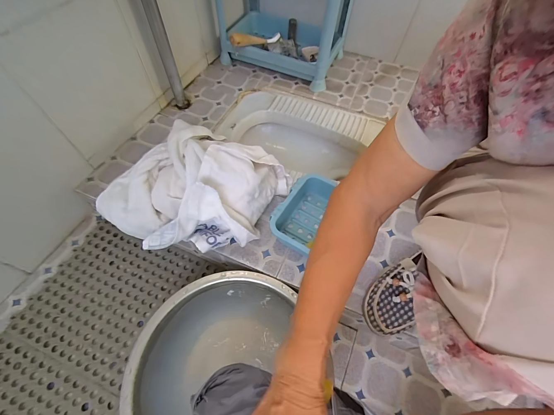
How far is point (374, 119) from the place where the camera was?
0.777m

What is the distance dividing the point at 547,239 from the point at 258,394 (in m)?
0.317

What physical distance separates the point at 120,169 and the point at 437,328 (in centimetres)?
70.0

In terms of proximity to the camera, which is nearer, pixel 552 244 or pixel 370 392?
pixel 552 244

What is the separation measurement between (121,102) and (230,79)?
0.352 meters

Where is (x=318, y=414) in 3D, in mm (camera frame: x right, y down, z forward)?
(40, 202, 253)

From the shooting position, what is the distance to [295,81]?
84.8 cm

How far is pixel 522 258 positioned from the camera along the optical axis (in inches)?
5.31

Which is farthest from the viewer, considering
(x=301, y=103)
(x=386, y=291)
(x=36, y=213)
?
(x=301, y=103)

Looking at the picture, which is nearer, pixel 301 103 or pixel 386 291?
pixel 386 291

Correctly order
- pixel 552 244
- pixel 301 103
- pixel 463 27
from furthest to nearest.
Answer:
pixel 301 103 > pixel 463 27 > pixel 552 244

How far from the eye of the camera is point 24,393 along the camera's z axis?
18.65 inches

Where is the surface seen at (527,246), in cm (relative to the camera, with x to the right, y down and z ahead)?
(13.0, 2.1, 13.5)

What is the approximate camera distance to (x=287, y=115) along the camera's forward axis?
78.6cm

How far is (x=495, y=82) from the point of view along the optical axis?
162 millimetres

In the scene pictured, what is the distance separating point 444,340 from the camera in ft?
0.602

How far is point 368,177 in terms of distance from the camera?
0.958ft

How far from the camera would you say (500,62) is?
15.4 centimetres

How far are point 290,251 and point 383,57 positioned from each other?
2.750ft

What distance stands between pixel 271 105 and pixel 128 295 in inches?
25.05

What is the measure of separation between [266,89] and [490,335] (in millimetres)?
854

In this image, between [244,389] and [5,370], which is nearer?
[244,389]

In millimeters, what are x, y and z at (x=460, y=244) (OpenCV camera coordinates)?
(117, 23, 166)
